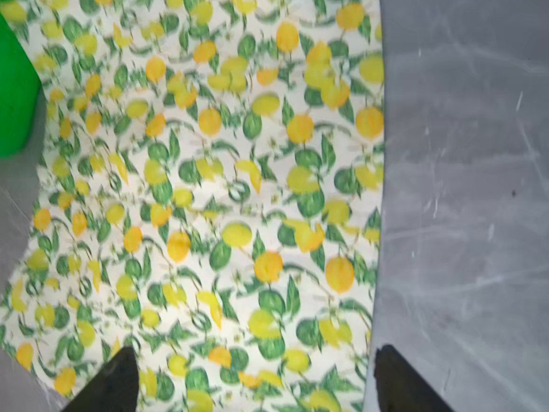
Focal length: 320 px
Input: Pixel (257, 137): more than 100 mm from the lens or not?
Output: yes
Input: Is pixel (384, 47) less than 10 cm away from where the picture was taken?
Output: no
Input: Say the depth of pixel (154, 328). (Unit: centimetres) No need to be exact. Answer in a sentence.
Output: The distance from the camera to pixel (154, 328) is 29 cm.
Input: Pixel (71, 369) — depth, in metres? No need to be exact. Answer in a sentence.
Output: Pixel (71, 369) is at a depth of 0.30 m.
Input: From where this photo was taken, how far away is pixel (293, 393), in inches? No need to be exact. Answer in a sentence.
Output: Measured from the camera, pixel (293, 393) is 10 in away.
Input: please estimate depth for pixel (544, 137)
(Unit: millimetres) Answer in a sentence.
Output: In this image, the depth of pixel (544, 137) is roughly 213 mm.
